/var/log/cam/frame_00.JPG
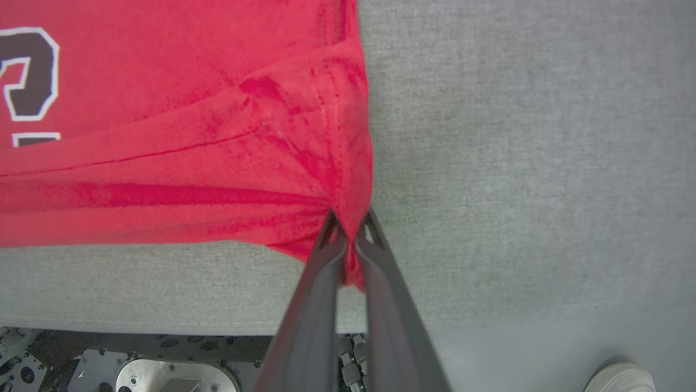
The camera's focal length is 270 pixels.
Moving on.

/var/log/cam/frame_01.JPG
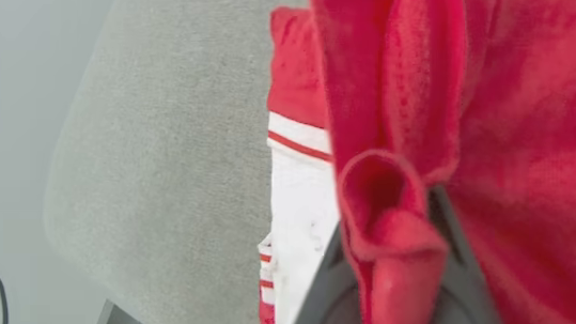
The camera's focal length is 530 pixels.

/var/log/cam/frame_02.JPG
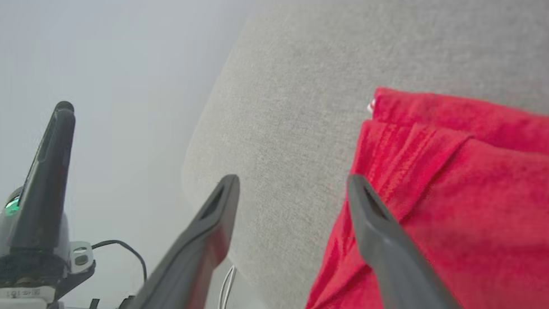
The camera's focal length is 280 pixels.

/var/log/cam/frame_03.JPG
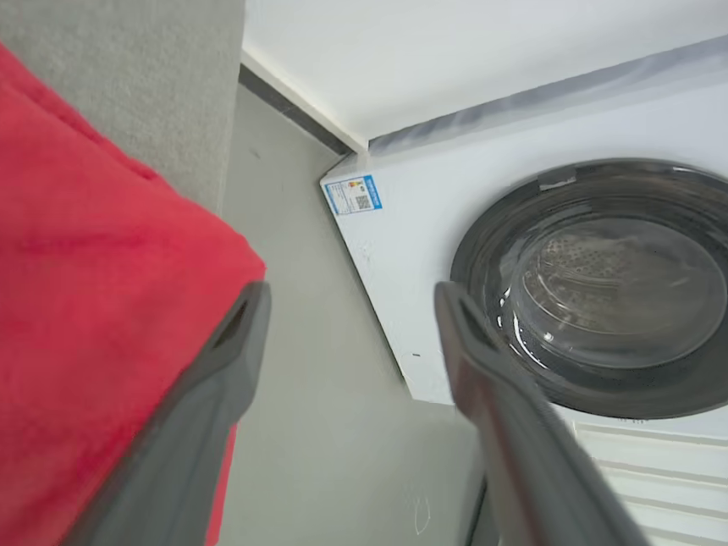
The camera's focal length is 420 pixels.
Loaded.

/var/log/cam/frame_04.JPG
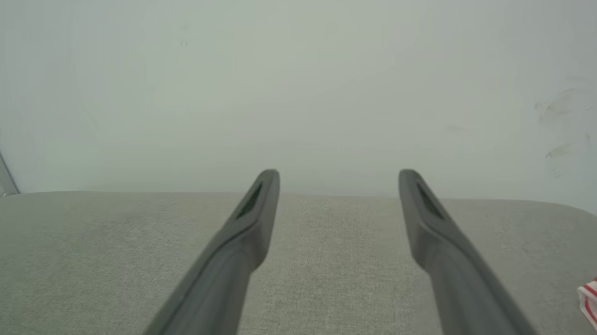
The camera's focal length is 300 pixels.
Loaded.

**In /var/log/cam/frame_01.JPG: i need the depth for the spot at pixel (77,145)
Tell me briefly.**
I'd say 55.9 cm.

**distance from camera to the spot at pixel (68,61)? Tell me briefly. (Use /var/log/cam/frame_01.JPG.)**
Depth: 96.8 cm.

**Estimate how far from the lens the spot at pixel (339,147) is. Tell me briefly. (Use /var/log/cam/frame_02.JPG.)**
That's 20.9 cm.

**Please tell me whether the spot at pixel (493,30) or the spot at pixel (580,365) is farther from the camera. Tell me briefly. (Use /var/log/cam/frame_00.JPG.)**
The spot at pixel (580,365), it's more distant.

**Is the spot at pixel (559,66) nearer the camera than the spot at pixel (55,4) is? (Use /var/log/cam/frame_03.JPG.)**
no

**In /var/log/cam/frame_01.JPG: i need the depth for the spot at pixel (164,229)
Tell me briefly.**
It's 38.2 cm away.

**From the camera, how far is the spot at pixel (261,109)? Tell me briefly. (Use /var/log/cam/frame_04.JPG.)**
65.5 cm.

